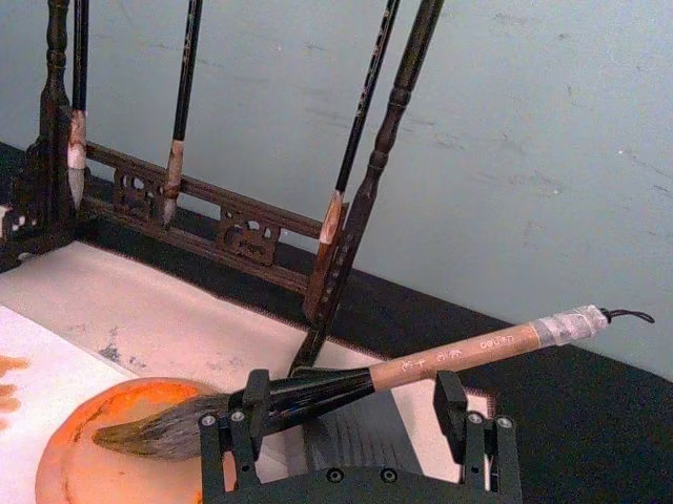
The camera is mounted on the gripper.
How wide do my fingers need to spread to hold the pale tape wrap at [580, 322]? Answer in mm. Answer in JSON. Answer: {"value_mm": 14}
